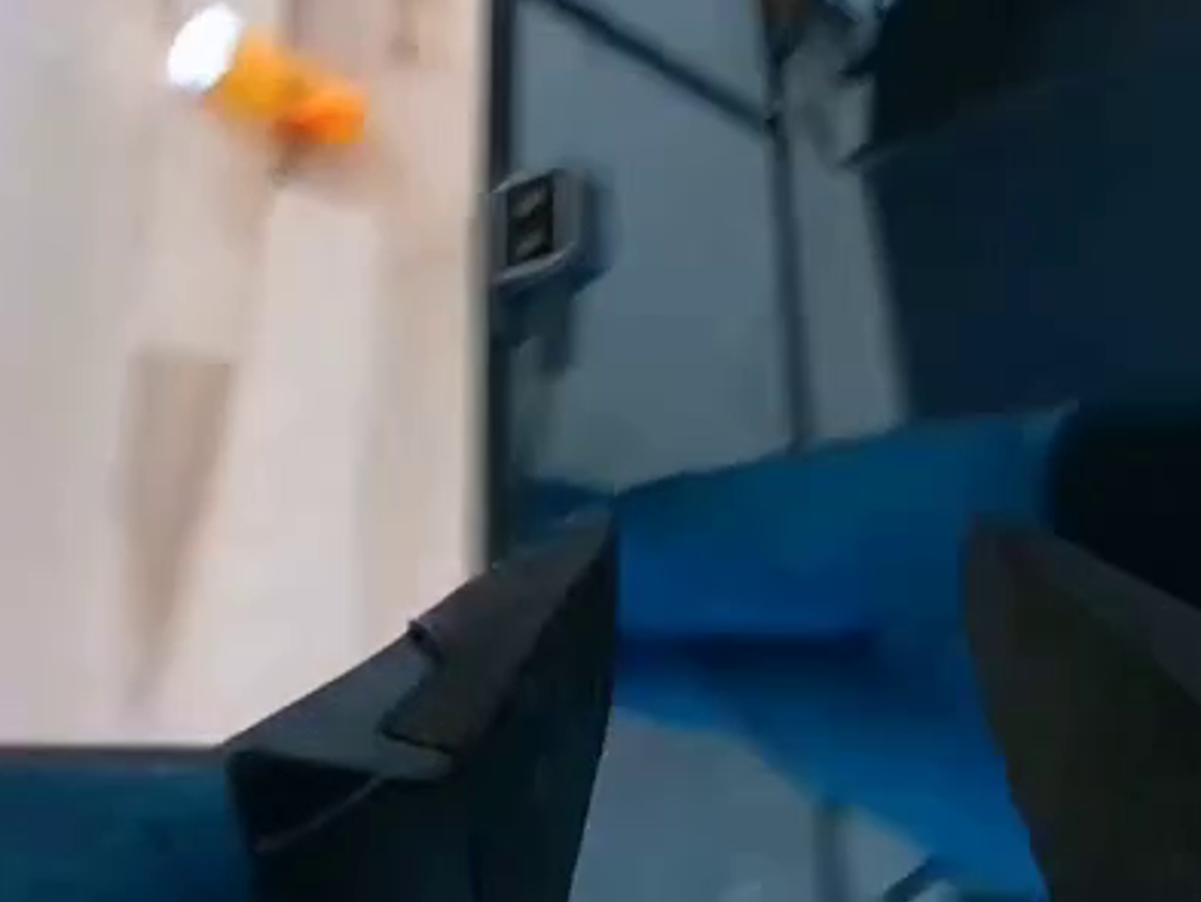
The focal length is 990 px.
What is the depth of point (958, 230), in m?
2.39
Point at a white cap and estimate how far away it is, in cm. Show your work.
Location: (212, 35)
Endpoints: (188, 89), (220, 3)
Apparent size = sqrt((220 - 188)**2 + (89 - 3)**2) = 92 px
Actual size ~ 3.2 cm
Distance from the camera = focal length * actual size / apparent size = 990 * 3.2 / 92 = 34.4 cm
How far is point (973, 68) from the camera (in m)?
2.37
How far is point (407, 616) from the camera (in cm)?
36.7
